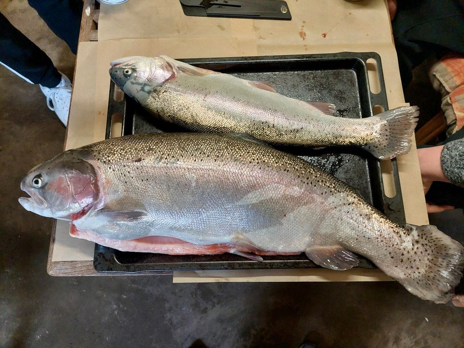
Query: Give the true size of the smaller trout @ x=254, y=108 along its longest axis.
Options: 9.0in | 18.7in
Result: 18.7in
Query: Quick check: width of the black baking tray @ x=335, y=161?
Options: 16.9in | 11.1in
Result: 16.9in
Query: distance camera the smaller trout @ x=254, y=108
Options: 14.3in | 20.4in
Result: 20.4in
